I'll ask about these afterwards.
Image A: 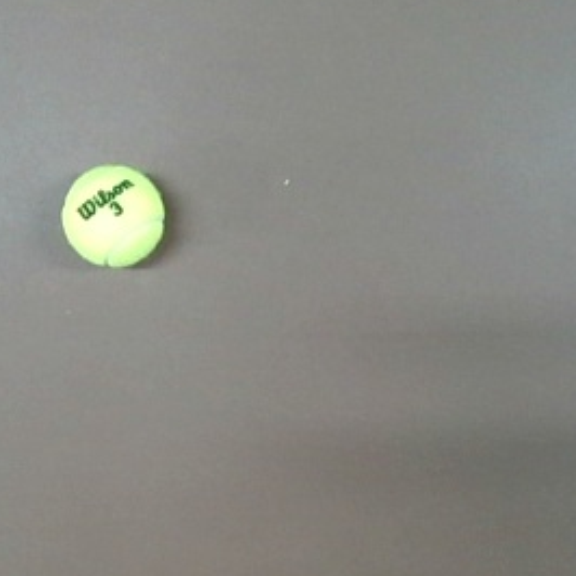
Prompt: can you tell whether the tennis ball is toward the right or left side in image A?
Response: left

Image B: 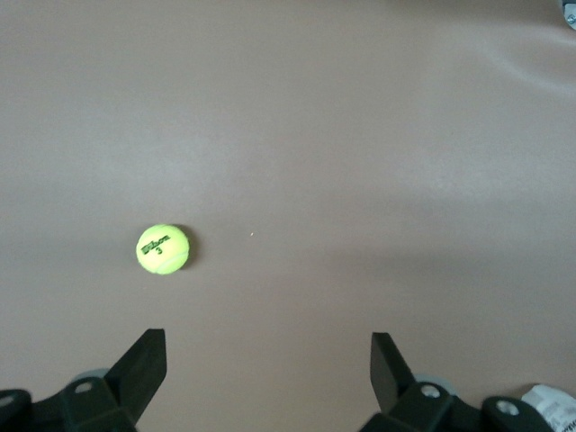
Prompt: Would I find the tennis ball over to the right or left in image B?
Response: left

